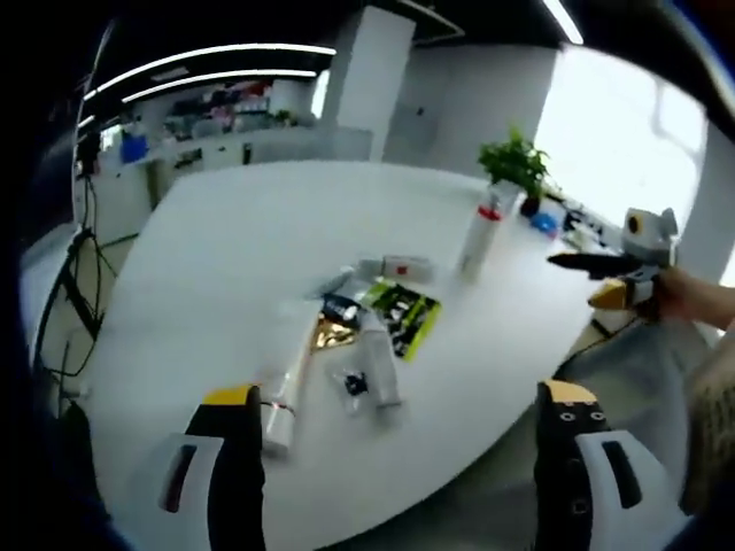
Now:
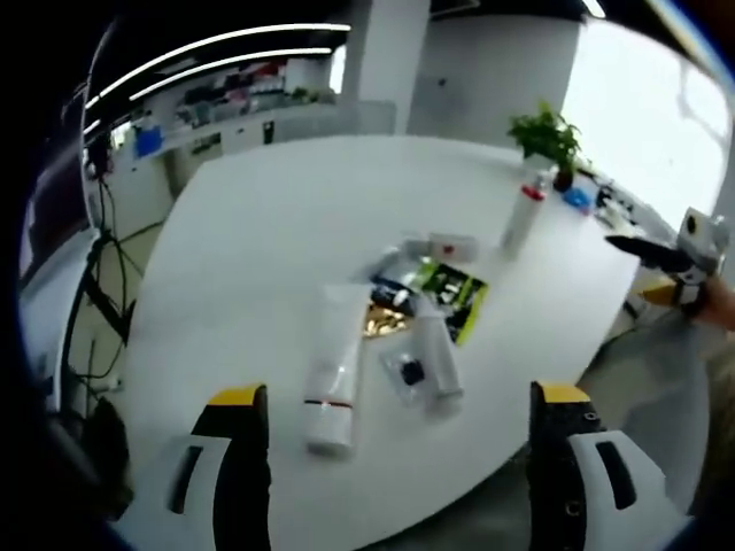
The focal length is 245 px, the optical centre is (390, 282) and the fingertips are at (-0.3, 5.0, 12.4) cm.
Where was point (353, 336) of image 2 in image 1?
[300, 348]
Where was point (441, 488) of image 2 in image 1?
[388, 499]
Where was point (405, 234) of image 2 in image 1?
[362, 255]
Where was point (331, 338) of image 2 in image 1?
[280, 349]
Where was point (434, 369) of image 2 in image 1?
[377, 380]
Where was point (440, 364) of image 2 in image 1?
[382, 376]
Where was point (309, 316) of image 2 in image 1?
[263, 329]
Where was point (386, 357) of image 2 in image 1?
[332, 369]
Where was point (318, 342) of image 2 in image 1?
[268, 352]
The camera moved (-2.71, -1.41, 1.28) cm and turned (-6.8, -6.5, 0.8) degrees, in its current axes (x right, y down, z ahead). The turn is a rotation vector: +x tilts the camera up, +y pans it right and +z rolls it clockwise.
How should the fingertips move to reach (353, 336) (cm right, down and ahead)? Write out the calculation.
Same point in image 1: (300, 348)
Lens distortion: too large to triangulate
Depth: about 23.0 cm
Right of the camera: about -3.6 cm
Down from the camera: about 5.3 cm
Offset = (right, down, depth) - fingertips = (-3.6, 5.3, 23.0) - (-0.3, 5.0, 12.4) = (-3.3, 0.3, 10.6) cm
Between the fingers? no
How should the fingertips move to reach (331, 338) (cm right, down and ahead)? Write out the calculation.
Same point in image 1: (280, 349)
Lens distortion: too large to triangulate
Depth: about 22.4 cm
Right of the camera: about -5.7 cm
Down from the camera: about 5.3 cm
Offset = (right, down, depth) - fingertips = (-5.7, 5.3, 22.4) - (-0.3, 5.0, 12.4) = (-5.4, 0.3, 10.0) cm
Between the fingers? no
